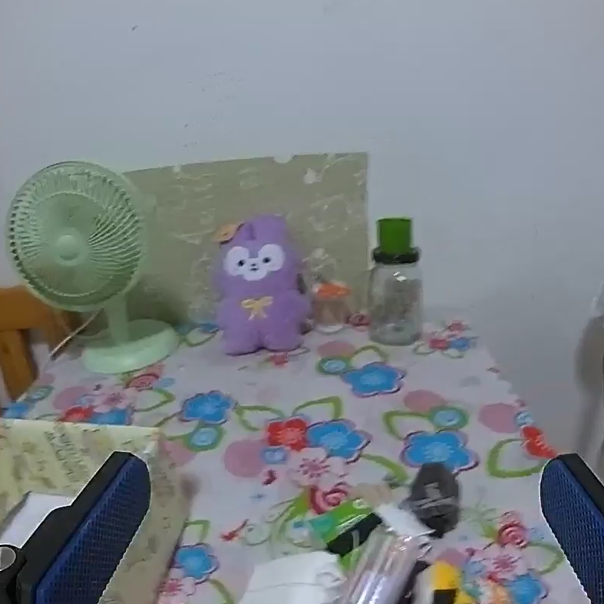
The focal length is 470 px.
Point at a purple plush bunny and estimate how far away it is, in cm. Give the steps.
Position in the image: (264, 311)
Edge pixels: (217, 287), (297, 281)
Apparent size = sqrt((297 - 217)^2 + (287 - 281)^2) = 80 px
Actual size ≈ 12.7 cm
Distance from the camera = focal length * actual size / apparent size = 470 * 12.7 / 80 = 74.6 cm
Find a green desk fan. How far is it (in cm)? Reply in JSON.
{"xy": [77, 238], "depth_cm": 55.6}
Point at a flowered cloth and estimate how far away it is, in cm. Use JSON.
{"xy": [277, 439], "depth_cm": 52.1}
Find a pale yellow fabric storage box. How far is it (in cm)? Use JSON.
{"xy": [12, 460], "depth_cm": 37.8}
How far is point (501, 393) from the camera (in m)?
0.57
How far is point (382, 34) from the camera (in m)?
0.68
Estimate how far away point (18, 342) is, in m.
0.80
